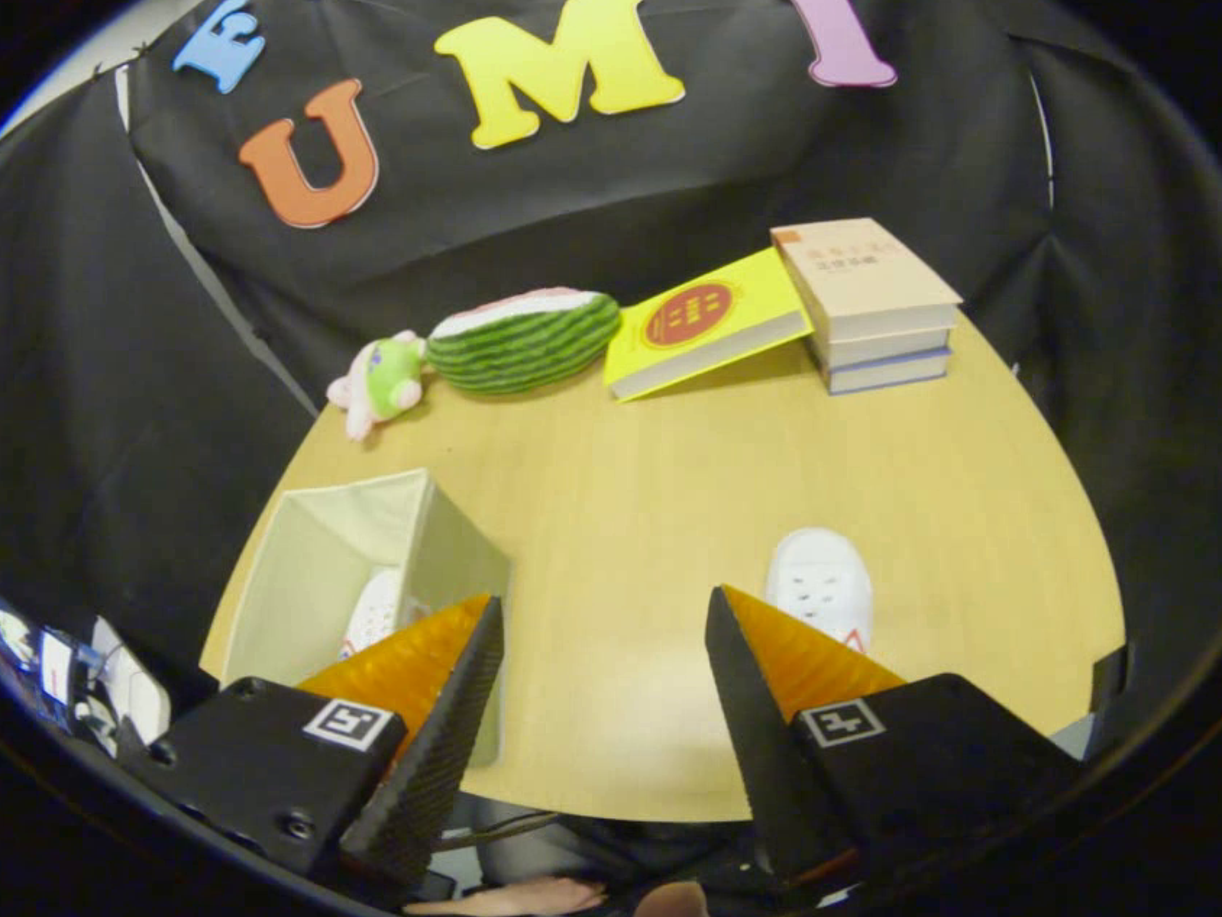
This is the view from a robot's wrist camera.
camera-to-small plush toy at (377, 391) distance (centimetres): 65.5
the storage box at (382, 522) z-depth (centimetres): 38.7
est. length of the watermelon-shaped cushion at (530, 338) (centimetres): 27.5
